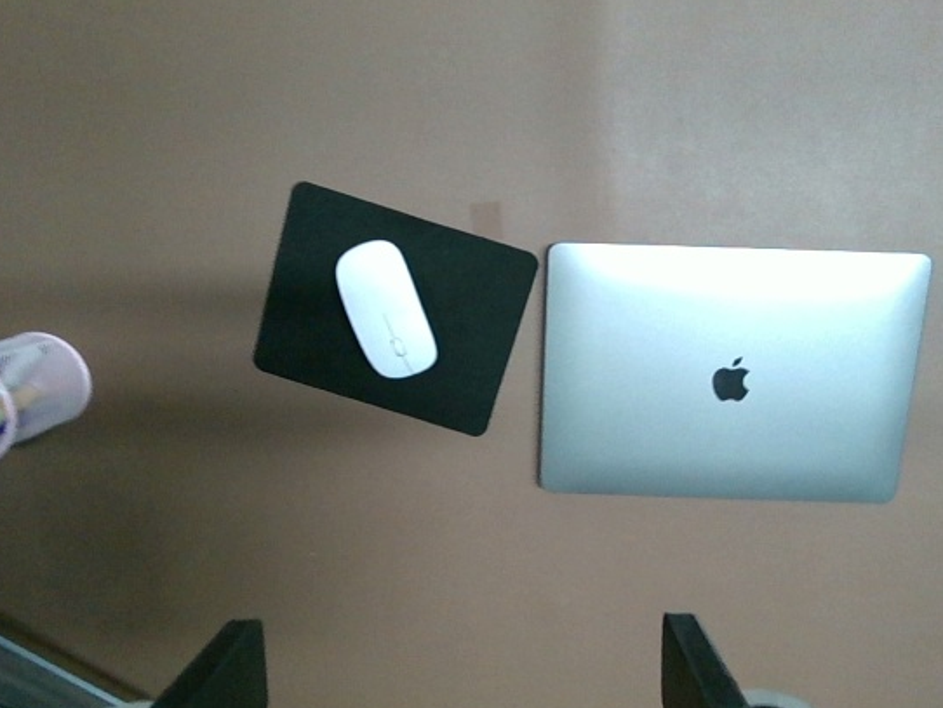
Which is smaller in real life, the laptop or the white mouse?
white mouse
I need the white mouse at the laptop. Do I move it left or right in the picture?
right
